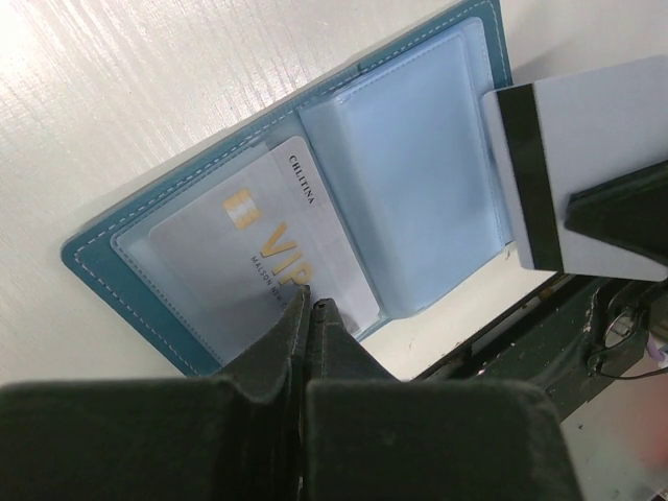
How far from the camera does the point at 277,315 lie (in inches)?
5.88

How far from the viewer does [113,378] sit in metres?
0.14

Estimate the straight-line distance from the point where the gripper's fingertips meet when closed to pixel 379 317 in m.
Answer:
0.04

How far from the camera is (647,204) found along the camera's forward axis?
135mm

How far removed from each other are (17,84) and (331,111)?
0.08 metres

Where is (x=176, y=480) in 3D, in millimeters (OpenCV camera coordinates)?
(-12, 17, 30)

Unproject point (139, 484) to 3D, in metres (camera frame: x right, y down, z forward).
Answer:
(-0.014, 0.016, 0.029)

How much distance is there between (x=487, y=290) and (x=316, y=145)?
128 millimetres

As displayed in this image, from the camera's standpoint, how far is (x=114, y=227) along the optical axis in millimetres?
109

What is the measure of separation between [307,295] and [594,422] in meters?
0.34

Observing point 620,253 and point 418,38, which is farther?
point 620,253

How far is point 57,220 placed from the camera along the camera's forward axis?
11.0cm

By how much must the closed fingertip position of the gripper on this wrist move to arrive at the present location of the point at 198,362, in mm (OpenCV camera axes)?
(-41, 18, -10)

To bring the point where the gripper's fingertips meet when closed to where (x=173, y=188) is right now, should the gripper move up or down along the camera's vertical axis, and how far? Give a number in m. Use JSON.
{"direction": "up", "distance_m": 0.038}

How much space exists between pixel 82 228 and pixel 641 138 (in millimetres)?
173

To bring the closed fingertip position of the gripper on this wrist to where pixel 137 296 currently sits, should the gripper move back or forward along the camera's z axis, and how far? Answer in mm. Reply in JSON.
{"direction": "back", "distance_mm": 30}

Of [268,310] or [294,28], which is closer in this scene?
[294,28]

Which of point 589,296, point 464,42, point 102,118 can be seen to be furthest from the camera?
point 589,296

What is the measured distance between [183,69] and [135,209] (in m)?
0.04

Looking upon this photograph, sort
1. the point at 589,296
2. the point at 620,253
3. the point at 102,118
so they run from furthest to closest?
the point at 589,296 → the point at 620,253 → the point at 102,118

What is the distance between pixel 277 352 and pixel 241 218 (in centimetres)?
5.0

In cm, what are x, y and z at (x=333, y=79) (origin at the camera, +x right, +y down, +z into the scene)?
(-0.1, -5.5, 12.8)

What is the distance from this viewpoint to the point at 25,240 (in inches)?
4.28

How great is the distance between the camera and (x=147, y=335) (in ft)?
0.41

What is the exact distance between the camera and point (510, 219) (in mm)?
176

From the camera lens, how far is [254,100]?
12.1 cm

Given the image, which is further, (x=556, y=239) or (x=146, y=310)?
(x=556, y=239)
